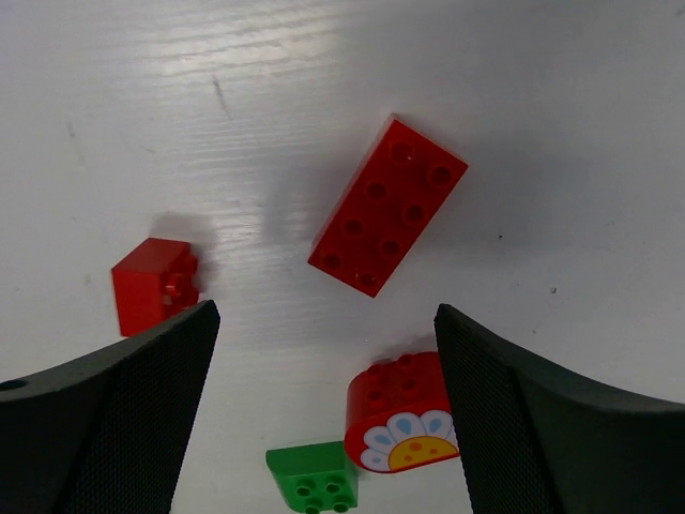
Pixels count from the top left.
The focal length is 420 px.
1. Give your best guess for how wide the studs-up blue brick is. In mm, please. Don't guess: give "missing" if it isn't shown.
missing
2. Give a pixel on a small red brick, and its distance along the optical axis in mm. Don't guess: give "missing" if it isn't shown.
column 155, row 284, 159 millimeters
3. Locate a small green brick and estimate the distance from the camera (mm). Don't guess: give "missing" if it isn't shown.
column 314, row 477, 220 millimeters
